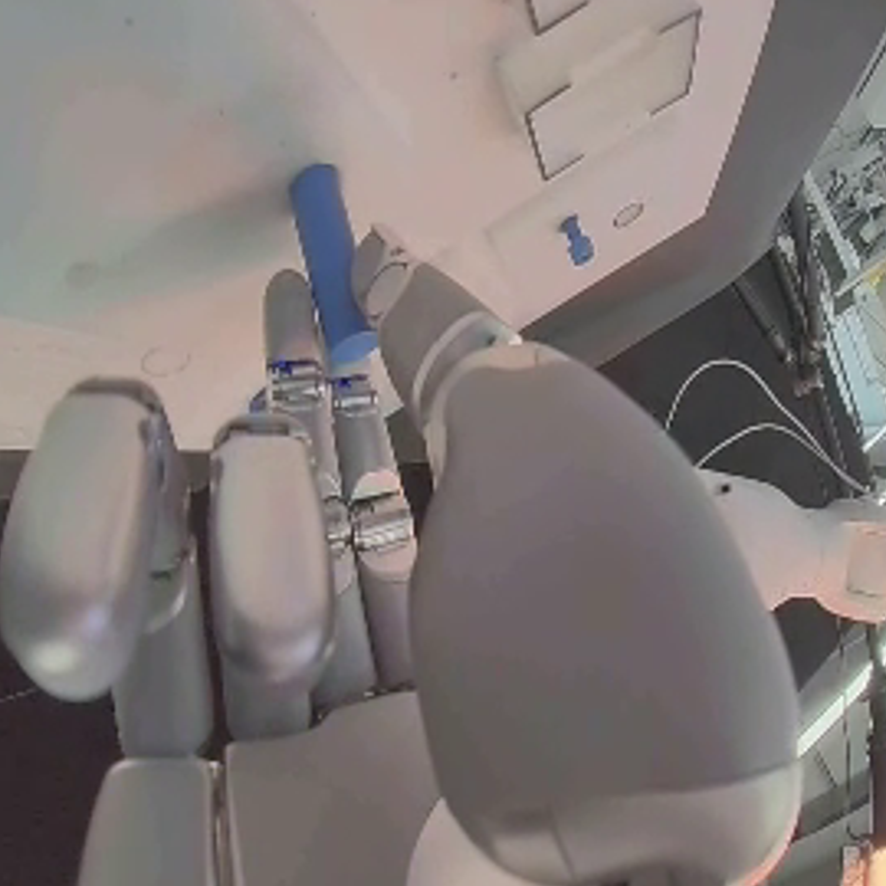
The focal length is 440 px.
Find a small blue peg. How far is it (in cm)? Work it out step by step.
Pixel: (323, 260)
Endpoints: (309, 165), (354, 357)
Size in pixels = √((354 - 309)² + (357 - 165)²) = 197 px
Actual size ≈ 5.6 cm
Depth = focal length · actual size / size in pixels = 440 · 5.6 / 197 = 12.5 cm
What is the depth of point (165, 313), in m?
0.160
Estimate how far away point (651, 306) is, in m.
0.538
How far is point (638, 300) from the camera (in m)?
0.486
